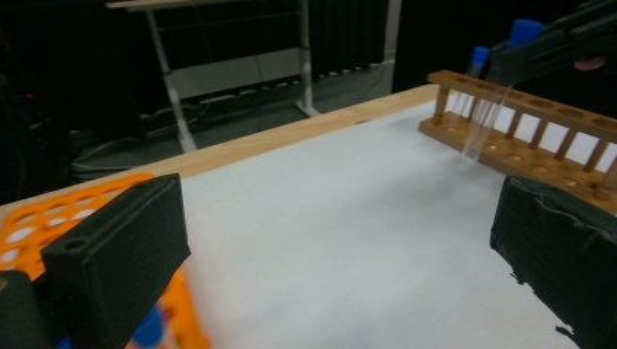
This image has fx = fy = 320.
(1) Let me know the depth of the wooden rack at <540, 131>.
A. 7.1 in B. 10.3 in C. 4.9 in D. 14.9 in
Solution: D
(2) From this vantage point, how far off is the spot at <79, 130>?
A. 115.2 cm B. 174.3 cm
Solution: B
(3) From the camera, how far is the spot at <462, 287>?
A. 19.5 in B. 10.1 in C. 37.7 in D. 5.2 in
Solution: B
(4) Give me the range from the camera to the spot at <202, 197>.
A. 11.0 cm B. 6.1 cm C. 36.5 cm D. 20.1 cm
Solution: C
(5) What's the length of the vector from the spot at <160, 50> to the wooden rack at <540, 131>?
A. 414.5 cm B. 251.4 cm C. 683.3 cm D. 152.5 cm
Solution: D
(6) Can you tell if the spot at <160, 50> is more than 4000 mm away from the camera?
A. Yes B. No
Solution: B
